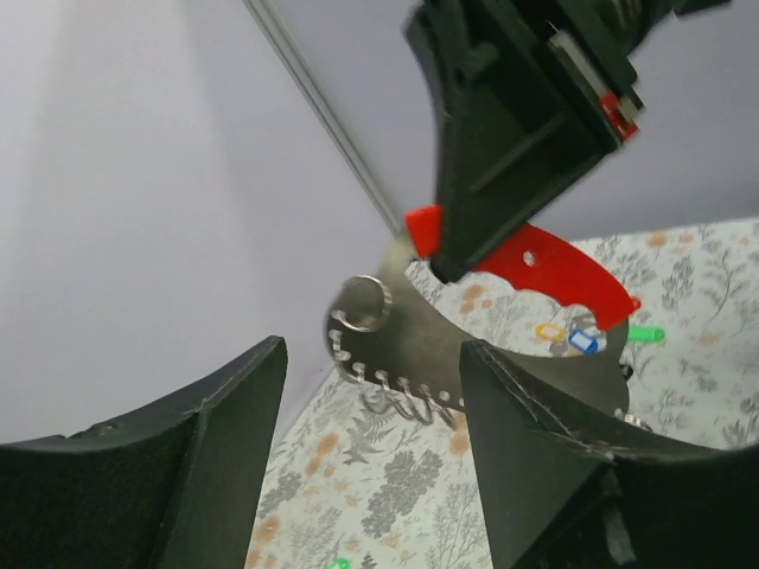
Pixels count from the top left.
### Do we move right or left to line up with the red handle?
Right

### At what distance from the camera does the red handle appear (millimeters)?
About 202 mm

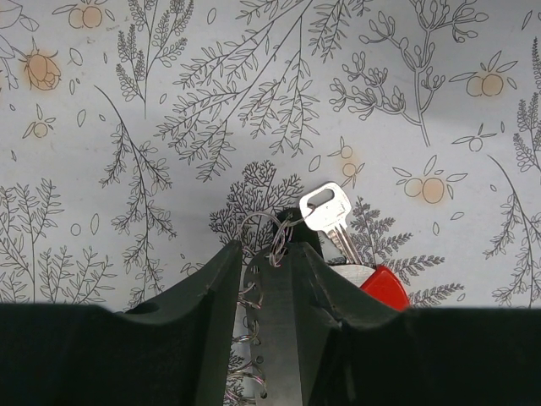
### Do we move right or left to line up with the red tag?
Right

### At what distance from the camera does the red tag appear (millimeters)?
About 166 mm

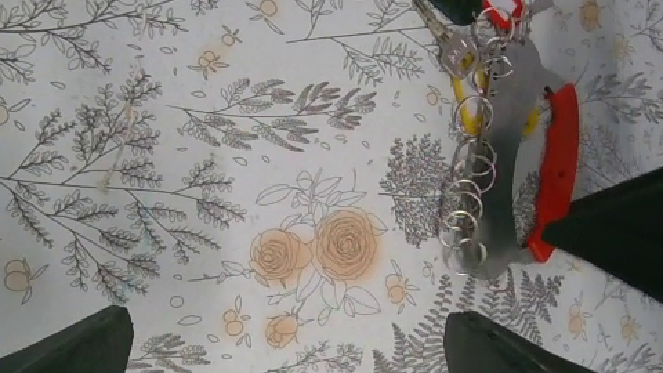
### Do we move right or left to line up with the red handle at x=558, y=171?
Right

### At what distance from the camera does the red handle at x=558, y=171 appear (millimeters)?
About 349 mm

